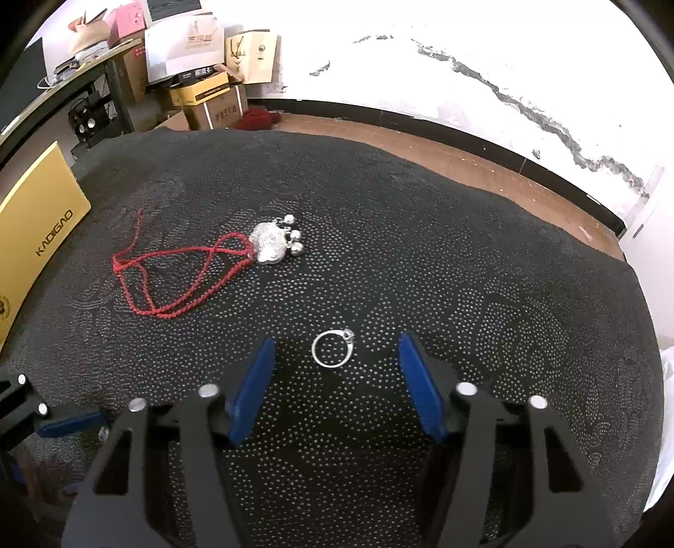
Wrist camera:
Query: Which one is deeper in the image, the dark dotted cloth near <484, 261> or the surface at <184, 161>?
Result: The surface at <184, 161>.
Query: How far is the surface at <274, 99> from where the picture was taken? Round it.
Result: 1.33 m.
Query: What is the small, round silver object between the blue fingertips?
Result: a ring with a stone
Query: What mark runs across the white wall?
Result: a long, dark, jagged crack
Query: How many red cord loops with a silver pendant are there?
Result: There is one.
